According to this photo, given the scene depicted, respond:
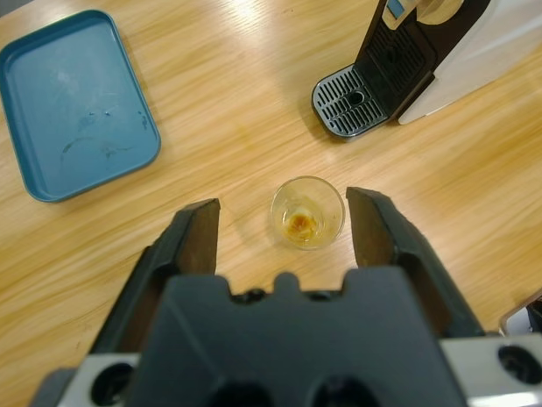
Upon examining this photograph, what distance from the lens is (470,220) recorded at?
32.4cm

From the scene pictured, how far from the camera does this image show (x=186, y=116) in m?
0.352

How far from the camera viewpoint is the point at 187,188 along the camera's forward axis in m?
0.333

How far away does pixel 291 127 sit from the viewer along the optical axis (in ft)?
1.146

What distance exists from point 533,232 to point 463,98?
0.201 meters

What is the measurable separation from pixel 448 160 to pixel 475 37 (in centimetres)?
18.2

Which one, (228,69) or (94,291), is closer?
(94,291)

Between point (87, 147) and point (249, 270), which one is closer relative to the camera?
point (249, 270)

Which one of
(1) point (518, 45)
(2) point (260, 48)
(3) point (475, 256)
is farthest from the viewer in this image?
(2) point (260, 48)

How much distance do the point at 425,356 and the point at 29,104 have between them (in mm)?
490

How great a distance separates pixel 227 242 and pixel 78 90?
0.282m

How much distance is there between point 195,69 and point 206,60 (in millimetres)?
19

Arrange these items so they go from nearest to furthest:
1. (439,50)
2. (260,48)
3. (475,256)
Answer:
(439,50)
(475,256)
(260,48)

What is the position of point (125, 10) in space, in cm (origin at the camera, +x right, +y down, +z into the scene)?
(-20.5, -27.1, 38.4)

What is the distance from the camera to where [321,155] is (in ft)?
1.122

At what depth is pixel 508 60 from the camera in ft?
0.955

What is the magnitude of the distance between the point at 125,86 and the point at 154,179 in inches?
5.24

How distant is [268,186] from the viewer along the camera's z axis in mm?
334

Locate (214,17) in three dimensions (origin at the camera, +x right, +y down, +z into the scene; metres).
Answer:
(-0.078, -0.258, 0.382)

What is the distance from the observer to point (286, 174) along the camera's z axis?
13.26 inches

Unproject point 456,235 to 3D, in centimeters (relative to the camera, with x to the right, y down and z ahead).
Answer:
(23.6, 4.1, 32.0)

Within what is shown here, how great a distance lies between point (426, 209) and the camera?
0.328m
